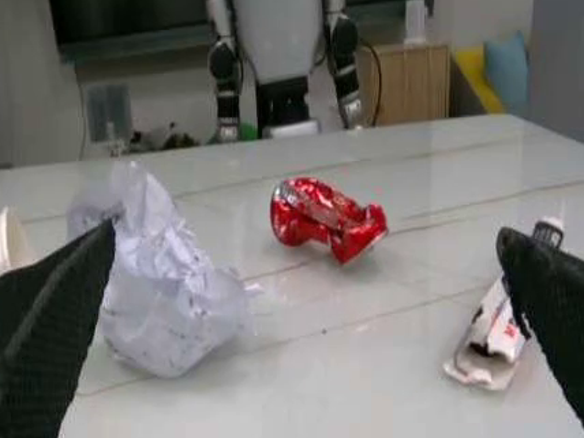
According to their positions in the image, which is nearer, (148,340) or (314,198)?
(148,340)

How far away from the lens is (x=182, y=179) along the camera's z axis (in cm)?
74.6

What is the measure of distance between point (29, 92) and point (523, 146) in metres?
2.654

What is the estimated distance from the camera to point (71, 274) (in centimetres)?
9.1

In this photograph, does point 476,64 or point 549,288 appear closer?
point 549,288

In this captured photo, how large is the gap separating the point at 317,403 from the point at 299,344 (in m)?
0.057

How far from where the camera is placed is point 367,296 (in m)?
0.382

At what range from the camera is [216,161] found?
82.2 cm

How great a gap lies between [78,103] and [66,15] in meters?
0.373

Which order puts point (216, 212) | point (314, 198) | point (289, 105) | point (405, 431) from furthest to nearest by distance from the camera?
point (289, 105) > point (216, 212) > point (314, 198) > point (405, 431)

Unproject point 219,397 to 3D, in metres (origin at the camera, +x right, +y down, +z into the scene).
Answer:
(-0.050, 0.090, 0.294)

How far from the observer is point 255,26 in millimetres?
993

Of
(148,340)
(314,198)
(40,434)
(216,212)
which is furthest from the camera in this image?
(216,212)

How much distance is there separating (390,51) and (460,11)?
482 millimetres

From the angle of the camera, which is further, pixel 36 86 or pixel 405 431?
pixel 36 86

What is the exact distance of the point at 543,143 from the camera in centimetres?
72.1

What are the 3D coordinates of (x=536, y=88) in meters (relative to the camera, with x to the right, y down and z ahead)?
(0.899, -0.361, 1.708)

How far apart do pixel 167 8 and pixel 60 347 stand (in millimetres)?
2447

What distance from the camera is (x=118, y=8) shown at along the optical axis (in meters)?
2.289

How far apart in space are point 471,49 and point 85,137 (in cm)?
218.2

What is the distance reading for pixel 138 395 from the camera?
0.302 m

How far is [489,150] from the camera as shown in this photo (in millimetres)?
712

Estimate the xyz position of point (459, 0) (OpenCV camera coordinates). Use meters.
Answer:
(0.852, -0.840, 2.359)
